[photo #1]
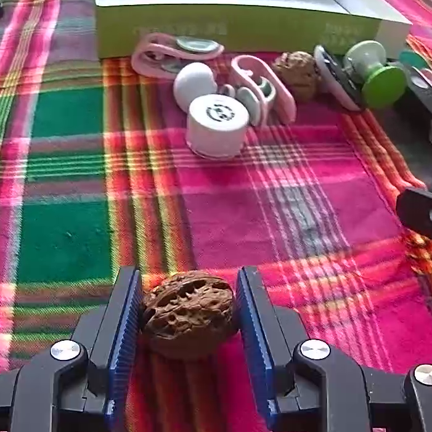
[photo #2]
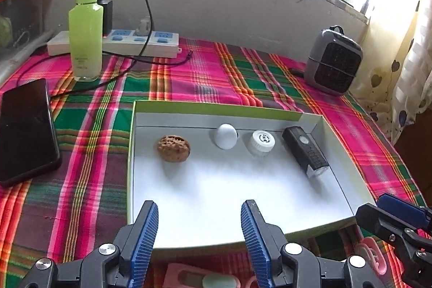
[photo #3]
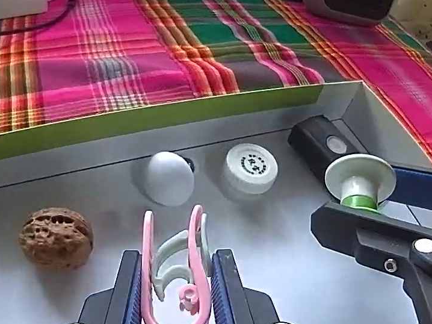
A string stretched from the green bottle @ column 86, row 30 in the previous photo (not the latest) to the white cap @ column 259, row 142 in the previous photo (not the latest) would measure 10.0 in.
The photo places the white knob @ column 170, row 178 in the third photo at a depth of 6.5 in.
